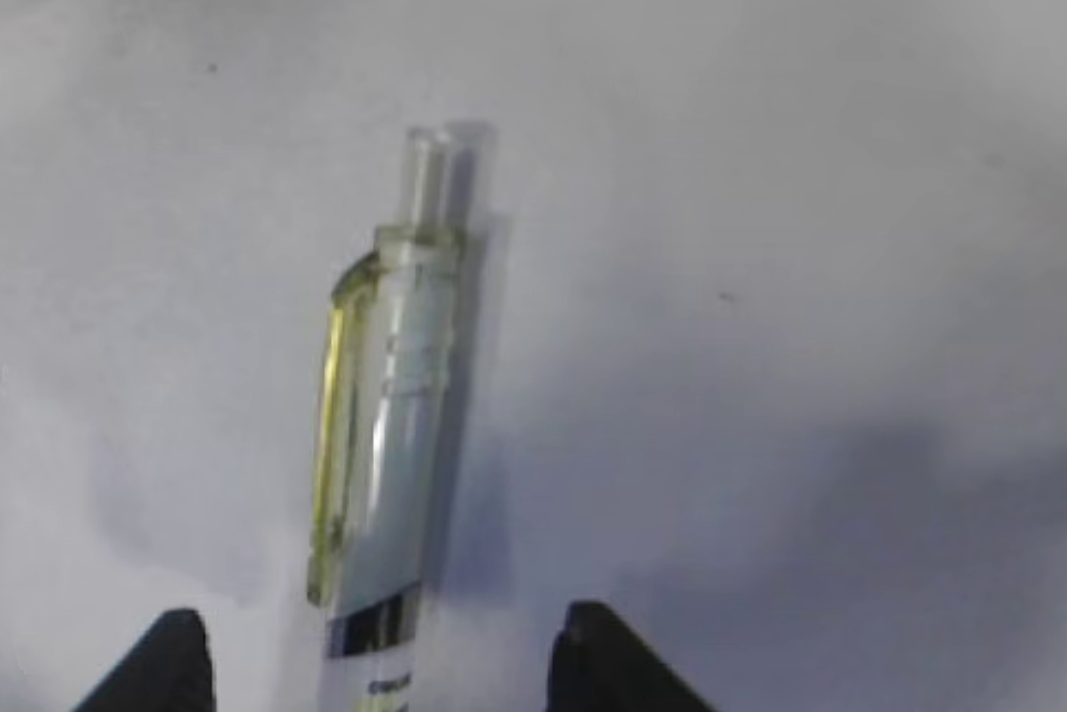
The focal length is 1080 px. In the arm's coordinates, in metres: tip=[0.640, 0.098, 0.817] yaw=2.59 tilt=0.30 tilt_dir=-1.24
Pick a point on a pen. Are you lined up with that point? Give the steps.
Pen: at (396, 301)
Where the gripper would land: (390, 602)
Offset right in the image ~ 0.000 m
Offset up in the image ~ 0.036 m
Image right, in the arm's axes = (cos(yaw), sin(yaw)) = (cos(2.59), sin(2.59)) = (-0.852, 0.524)
Image up, in the arm's axes = (-sin(yaw), cos(yaw)) = (-0.524, -0.852)
Move = offset right * image right + offset up * image up = 0.000 * (-0.852, 0.524) + 0.036 * (-0.524, -0.852) = (-0.019, -0.031) m
Goal = tip + move = (0.640, 0.098) + (-0.019, -0.031) = (0.621, 0.067) m
Length of the move = sqrt((-0.019)**2 + (-0.031)**2) = 0.036 m
Lined up (within 0.02 m)? 0.036 >= 0.02, so no
